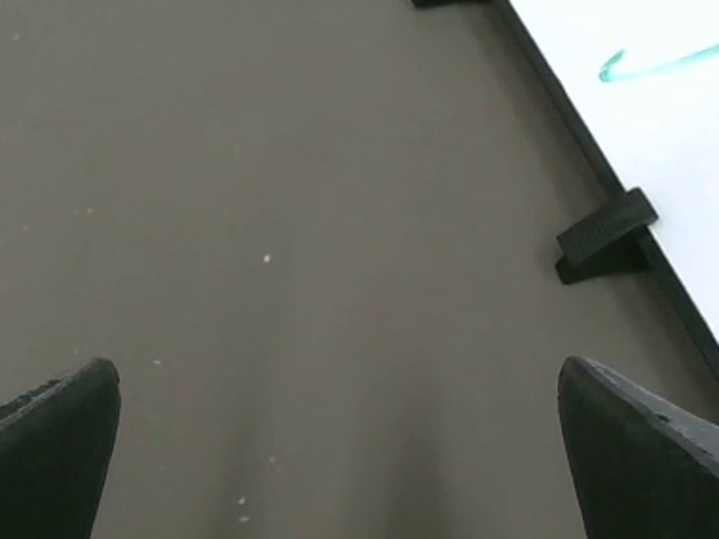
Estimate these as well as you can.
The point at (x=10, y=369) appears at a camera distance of 236 mm.
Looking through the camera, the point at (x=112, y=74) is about 300 mm away.
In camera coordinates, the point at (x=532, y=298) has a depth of 257 mm.
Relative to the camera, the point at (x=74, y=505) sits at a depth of 124 mm.
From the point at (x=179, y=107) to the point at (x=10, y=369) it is 119 mm.
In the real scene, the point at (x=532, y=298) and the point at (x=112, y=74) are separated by 187 mm, point to point.
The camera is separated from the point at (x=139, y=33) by 313 mm.
